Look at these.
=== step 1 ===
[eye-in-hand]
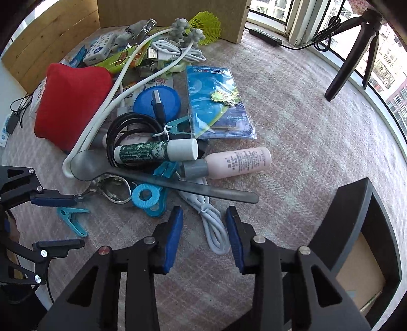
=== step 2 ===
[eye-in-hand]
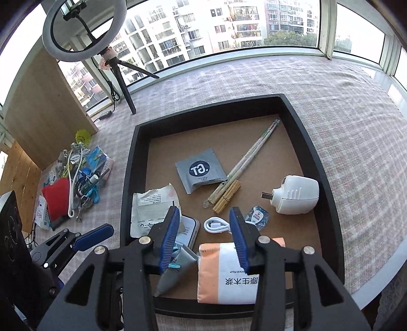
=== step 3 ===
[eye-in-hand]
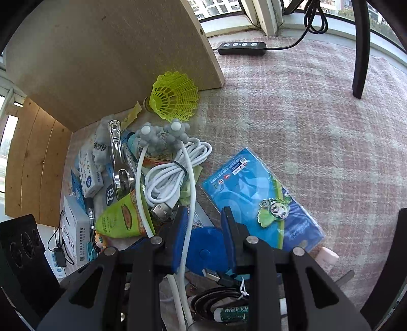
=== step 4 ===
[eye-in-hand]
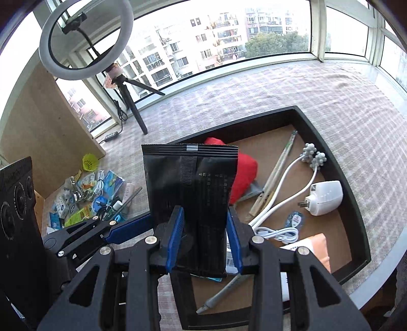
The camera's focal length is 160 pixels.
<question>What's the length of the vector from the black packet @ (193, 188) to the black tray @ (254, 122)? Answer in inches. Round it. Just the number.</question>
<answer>9</answer>
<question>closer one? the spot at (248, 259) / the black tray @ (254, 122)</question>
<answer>spot at (248, 259)</answer>
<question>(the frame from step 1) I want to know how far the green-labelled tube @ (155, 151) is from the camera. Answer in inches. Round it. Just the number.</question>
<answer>4</answer>
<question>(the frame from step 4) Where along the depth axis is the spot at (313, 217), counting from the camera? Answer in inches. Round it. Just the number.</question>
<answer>8</answer>
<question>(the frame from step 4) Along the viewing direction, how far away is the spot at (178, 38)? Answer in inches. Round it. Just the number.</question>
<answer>14</answer>
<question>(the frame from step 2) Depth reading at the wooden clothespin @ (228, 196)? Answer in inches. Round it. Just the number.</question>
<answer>9</answer>
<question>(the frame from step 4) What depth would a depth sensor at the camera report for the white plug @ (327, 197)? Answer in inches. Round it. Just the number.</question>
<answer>7</answer>
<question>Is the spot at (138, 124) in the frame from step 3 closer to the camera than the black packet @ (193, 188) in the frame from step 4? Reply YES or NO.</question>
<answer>NO.</answer>
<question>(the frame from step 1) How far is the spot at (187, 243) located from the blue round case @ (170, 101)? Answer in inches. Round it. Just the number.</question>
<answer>5</answer>
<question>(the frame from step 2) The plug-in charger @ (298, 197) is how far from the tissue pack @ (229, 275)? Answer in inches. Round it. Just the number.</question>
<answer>5</answer>
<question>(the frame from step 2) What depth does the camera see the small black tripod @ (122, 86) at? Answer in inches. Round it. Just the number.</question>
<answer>14</answer>
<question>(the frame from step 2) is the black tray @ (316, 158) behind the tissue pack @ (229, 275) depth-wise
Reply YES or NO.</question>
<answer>YES.</answer>
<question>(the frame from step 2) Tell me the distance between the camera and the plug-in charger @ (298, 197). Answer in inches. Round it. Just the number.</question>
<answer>7</answer>
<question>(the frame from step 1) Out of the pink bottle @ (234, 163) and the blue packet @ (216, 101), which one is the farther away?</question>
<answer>blue packet</answer>
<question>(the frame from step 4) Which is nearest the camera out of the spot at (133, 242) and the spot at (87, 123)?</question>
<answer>spot at (133, 242)</answer>
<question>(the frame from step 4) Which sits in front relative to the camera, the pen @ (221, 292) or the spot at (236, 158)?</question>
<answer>spot at (236, 158)</answer>
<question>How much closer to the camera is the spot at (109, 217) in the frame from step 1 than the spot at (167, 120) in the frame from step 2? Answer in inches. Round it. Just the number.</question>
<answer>7</answer>
